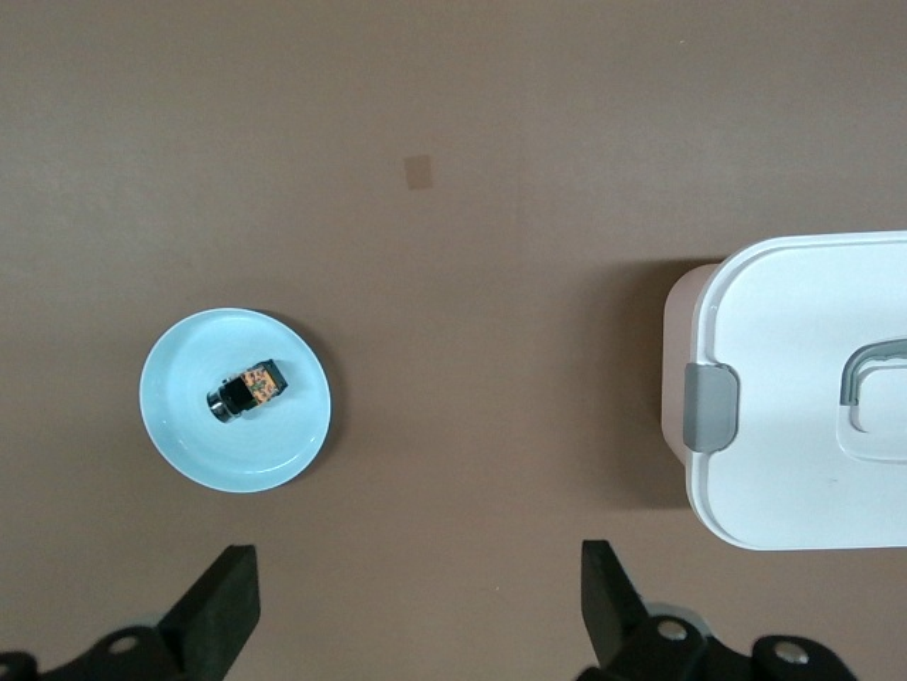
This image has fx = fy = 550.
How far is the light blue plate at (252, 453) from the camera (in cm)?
54.7
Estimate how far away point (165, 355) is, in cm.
53.7
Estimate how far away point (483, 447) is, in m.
0.562
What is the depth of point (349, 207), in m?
0.519
